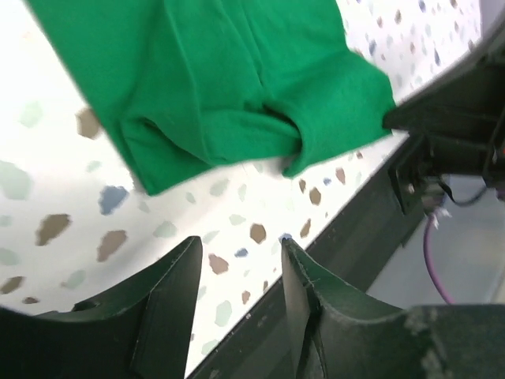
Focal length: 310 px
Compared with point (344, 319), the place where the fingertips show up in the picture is higher.
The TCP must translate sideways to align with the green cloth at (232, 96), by 0.3 inches left.
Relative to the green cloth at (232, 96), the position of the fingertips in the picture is lower.
